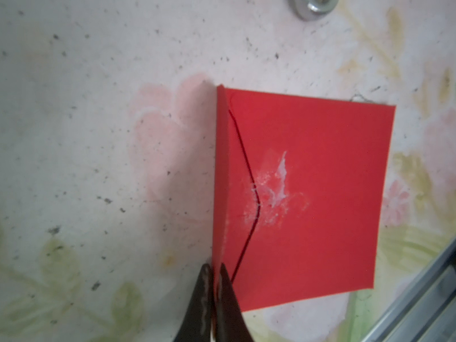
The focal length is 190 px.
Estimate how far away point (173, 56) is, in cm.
8.3
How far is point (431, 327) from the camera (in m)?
0.153
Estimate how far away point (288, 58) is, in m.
0.098
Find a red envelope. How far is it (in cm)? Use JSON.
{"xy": [301, 151], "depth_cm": 10.4}
